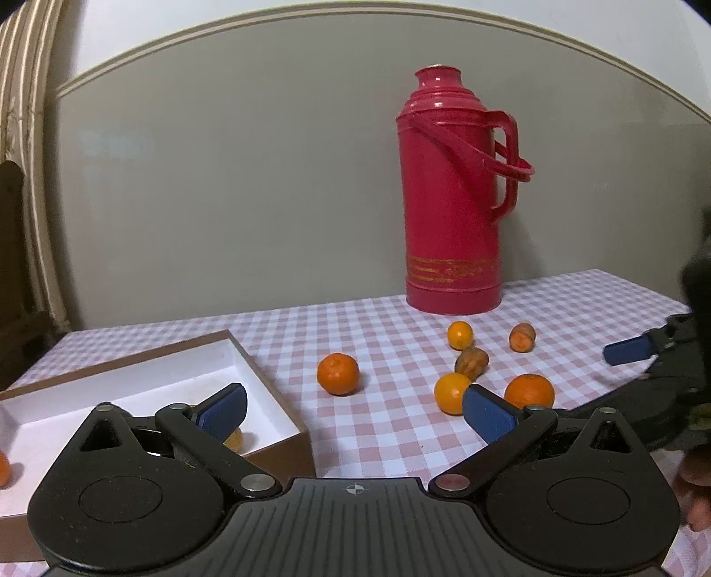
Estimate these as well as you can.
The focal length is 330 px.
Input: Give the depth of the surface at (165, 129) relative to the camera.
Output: About 18.4 inches
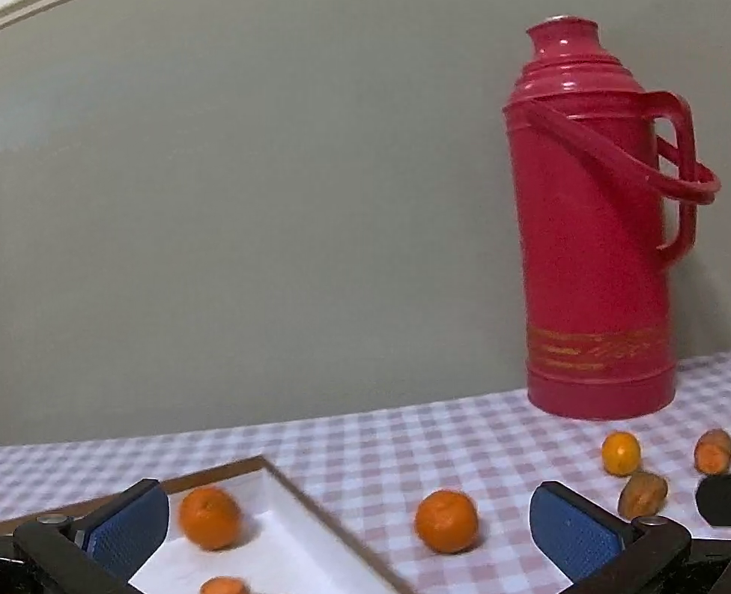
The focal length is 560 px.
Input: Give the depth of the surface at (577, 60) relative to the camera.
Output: About 17.5 inches
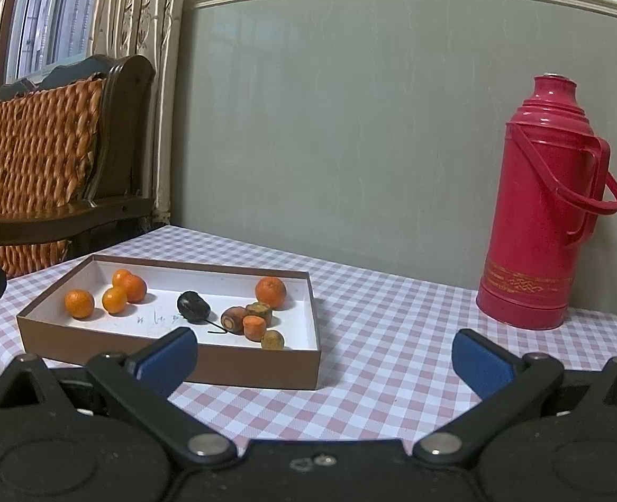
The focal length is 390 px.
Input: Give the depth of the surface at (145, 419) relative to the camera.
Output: About 2.5 inches
